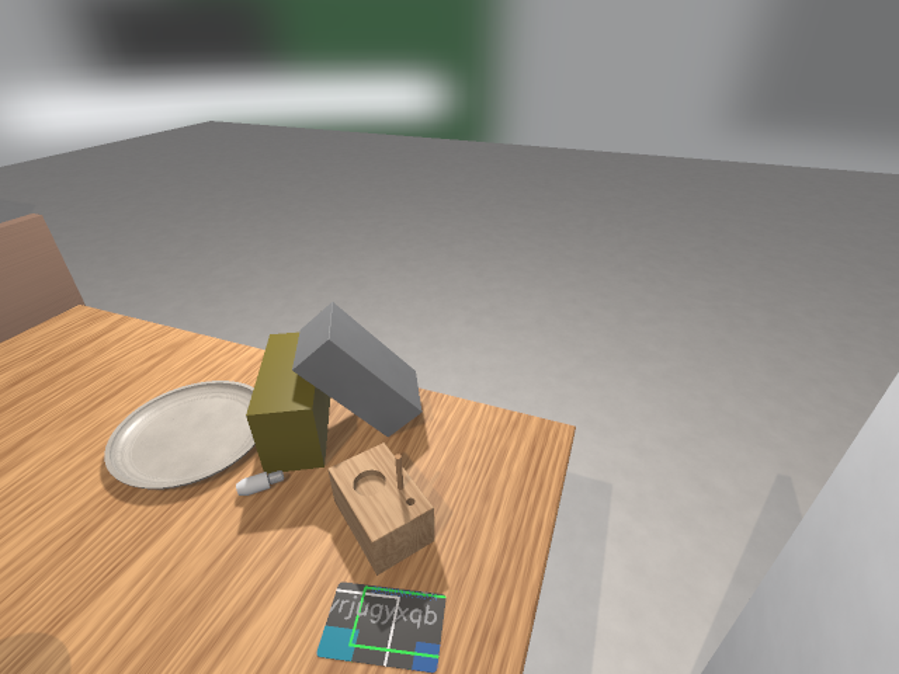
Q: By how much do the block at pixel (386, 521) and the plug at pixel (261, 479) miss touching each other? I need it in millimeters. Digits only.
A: 55
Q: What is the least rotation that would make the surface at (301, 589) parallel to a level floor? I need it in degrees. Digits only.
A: 0
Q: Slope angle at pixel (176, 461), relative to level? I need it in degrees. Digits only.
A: 0
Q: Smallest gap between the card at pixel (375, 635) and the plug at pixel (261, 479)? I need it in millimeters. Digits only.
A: 121
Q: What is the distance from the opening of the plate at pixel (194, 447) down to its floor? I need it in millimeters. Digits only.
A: 10
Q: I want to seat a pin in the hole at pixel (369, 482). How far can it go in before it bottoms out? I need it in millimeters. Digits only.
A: 7
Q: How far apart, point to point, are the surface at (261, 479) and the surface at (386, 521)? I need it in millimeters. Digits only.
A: 146
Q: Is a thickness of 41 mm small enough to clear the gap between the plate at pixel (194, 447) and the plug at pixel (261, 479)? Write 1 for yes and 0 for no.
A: 0
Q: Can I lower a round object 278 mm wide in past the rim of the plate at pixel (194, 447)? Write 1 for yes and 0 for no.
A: 0
